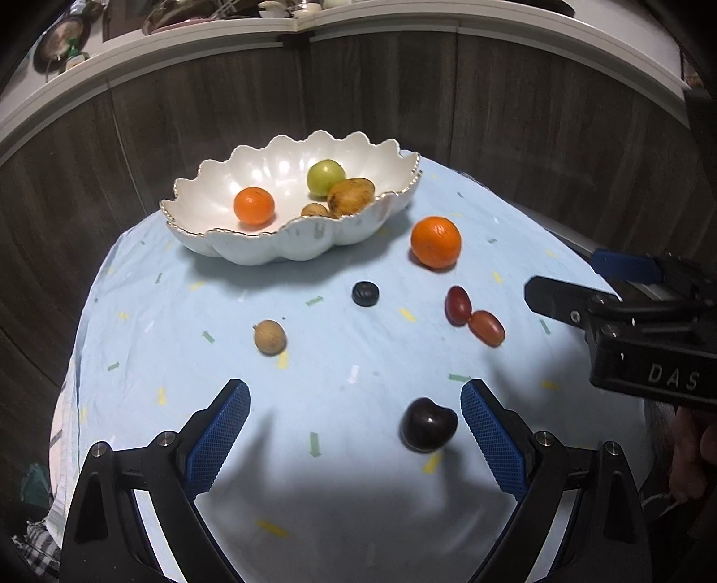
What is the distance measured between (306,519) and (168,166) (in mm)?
560

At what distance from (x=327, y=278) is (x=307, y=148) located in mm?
248

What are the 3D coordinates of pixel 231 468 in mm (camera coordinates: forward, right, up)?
(125, -70, -93)

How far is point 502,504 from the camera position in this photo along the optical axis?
0.338 ft

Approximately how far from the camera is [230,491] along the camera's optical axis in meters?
0.115

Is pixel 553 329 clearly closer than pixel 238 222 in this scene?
Yes

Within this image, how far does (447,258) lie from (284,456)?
0.617ft

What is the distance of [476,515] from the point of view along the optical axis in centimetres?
10.2

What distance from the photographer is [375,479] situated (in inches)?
4.83

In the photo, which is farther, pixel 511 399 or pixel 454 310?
pixel 454 310

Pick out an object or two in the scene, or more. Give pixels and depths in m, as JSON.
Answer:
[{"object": "little brown fruit", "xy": [270, 337], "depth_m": 0.172}, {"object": "dark cherry", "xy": [429, 424], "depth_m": 0.124}, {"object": "blueberry", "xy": [365, 293], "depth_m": 0.206}, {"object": "green fruit", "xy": [326, 177], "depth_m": 0.291}, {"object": "white bowl", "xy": [268, 249], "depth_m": 0.193}]

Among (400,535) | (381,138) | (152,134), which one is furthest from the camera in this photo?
(381,138)

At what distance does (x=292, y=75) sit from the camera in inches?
18.69

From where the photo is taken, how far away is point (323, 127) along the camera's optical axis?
1.863 feet

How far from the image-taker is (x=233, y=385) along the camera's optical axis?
0.100 meters

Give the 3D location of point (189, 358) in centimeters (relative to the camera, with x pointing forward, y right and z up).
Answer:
(17.7, -12.4, -4.0)

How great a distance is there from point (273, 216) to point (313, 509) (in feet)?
0.939

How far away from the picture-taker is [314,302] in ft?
0.699
